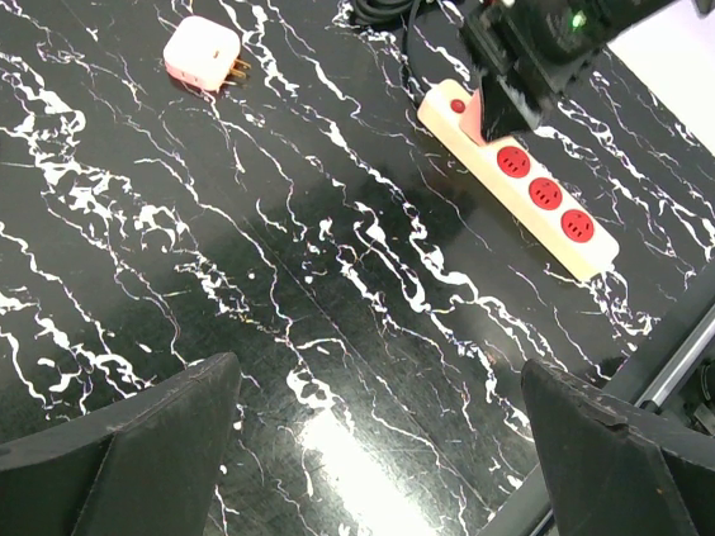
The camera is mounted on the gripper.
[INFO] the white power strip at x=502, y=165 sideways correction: right by 11.4 cm
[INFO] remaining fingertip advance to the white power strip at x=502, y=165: 34.3 cm
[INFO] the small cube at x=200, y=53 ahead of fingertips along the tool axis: 39.6 cm
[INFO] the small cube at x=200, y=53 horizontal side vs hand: left
